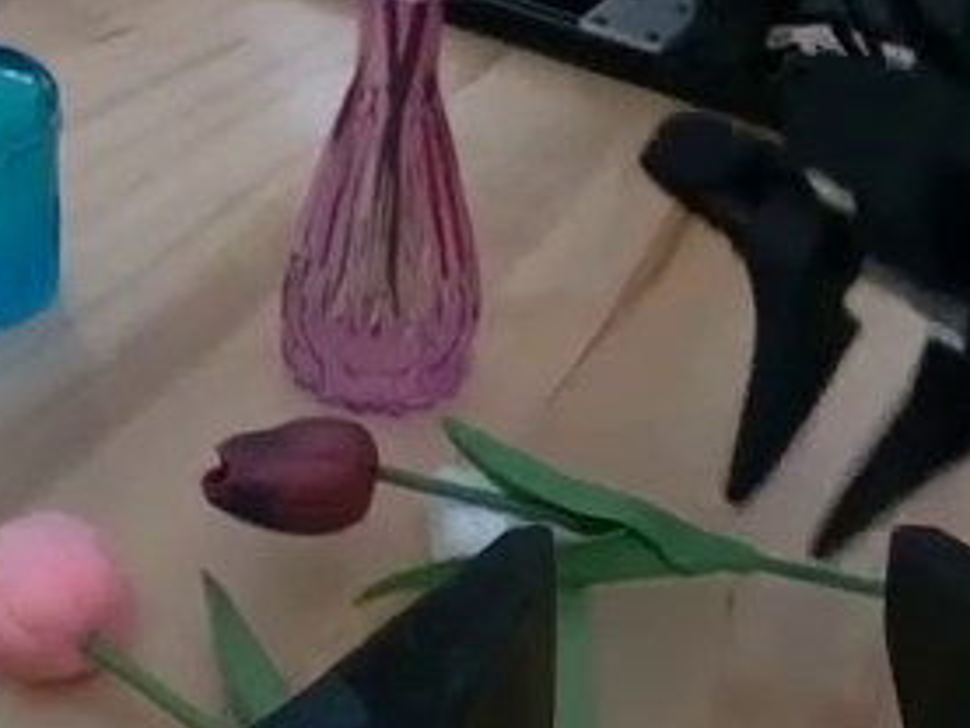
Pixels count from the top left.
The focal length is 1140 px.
To list the pink tulip seen at [47, 600] after the maroon tulip seen at [288, 481] when naming things across the image from one edge to the other, which edge, right or left, do you begin at? Format: JSON

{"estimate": "right"}

In the image, which direction should the maroon tulip seen at [288, 481] be nudged to increase its distance from the pink tulip seen at [47, 600], left or right? Format: JSON

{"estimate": "right"}

